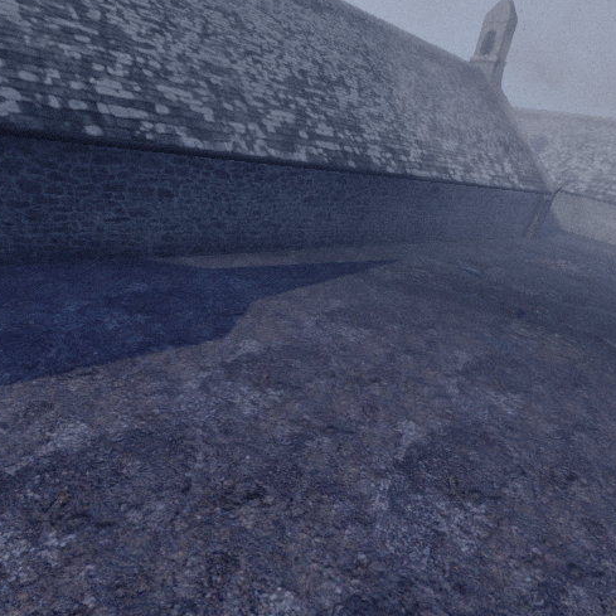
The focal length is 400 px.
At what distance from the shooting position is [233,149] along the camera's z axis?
1104cm

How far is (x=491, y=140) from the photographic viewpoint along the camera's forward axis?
22203 mm

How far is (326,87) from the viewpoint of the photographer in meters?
14.9

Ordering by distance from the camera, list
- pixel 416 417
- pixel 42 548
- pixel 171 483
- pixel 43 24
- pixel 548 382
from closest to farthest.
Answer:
pixel 42 548 < pixel 171 483 < pixel 416 417 < pixel 548 382 < pixel 43 24

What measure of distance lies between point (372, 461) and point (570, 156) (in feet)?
125

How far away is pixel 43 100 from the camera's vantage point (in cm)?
861

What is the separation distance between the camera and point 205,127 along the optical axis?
10798 millimetres

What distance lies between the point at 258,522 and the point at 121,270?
7.56 metres

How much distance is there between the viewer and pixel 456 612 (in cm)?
385

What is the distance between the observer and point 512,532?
4.80 meters

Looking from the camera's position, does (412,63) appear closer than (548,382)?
No

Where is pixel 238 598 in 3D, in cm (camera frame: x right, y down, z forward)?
(-63, 268, 370)

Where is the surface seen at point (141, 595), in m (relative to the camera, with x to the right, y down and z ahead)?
(-1.47, 2.56, 3.62)

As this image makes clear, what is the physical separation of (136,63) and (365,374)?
954 centimetres

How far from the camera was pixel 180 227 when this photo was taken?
36.5 feet

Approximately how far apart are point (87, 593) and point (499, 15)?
32.4 metres

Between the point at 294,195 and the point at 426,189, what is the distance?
23.0 ft

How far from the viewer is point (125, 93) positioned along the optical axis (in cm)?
979

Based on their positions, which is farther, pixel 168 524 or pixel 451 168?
pixel 451 168

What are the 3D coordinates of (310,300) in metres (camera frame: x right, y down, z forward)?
(0.08, -0.19, 10.24)

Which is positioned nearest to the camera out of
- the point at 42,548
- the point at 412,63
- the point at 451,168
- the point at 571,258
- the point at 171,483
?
the point at 42,548

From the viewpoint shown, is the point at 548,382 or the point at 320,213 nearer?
the point at 548,382

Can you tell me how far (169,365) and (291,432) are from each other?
243cm
